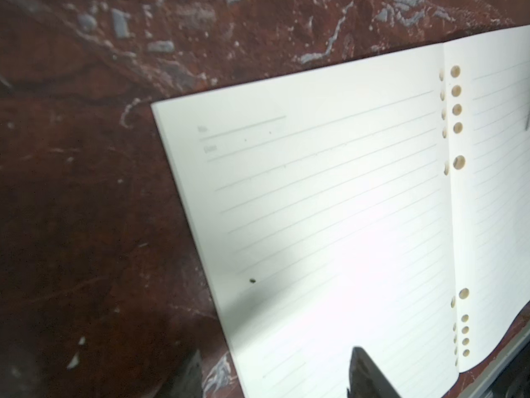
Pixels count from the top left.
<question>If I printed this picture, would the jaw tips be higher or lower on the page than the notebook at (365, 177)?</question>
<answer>lower</answer>
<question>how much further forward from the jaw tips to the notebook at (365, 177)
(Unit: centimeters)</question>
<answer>6.5 centimeters</answer>
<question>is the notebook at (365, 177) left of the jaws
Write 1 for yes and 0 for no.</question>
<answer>0</answer>
